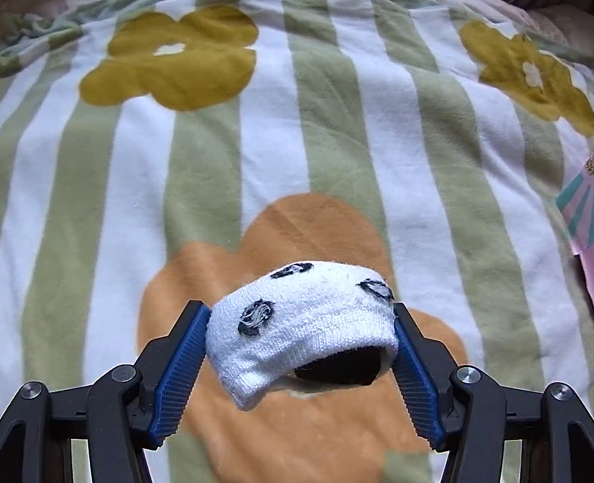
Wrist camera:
(1) distance camera the spot at [164, 306]
Answer in centimeters.
Solution: about 25.8 cm
(2) closer one? the spot at [92, 193] / the spot at [269, 117]
Solution: the spot at [92, 193]
(3) Judging by depth only, is the spot at [82, 41] nearer to the viewer than the spot at [107, 211]? Yes or no?
Solution: no
(4) Camera-to-spot at [32, 309] range in centimeters?
Solution: about 24.1 cm
